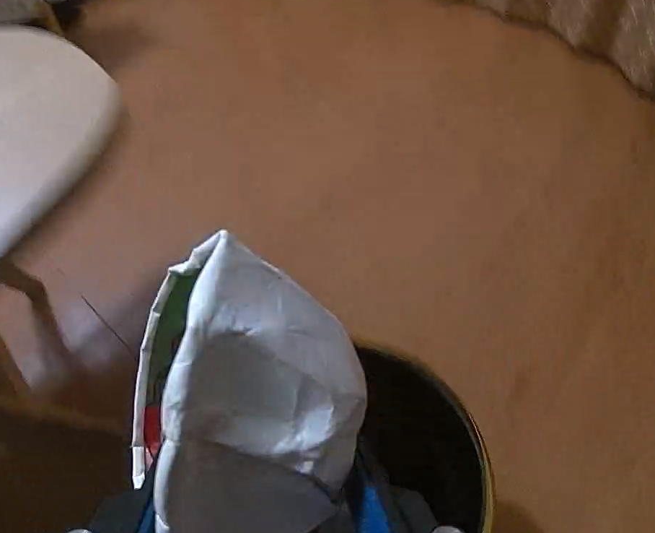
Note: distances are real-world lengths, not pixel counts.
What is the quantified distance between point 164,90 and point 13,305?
643mm

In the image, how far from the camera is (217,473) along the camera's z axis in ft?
0.25

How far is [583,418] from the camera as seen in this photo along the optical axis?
1.790 feet

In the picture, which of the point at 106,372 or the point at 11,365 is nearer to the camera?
the point at 11,365

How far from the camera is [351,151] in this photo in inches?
33.00

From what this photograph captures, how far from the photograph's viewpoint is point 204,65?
1.06 meters

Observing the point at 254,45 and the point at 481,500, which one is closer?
the point at 481,500

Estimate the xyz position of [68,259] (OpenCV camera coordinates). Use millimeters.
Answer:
(-466, -28, 710)

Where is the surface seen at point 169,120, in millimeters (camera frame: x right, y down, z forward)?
(-341, -342, 923)

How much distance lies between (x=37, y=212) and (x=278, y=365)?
0.15 m

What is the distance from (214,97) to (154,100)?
16.0cm

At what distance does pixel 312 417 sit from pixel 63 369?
0.66 m

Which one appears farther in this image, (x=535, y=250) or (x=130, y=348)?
(x=535, y=250)

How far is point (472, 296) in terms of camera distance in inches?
25.82

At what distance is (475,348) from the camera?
607mm

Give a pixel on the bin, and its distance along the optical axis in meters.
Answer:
(448, 439), 0.315 meters

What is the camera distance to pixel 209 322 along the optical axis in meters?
0.08

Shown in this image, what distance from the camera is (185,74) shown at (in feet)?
3.43
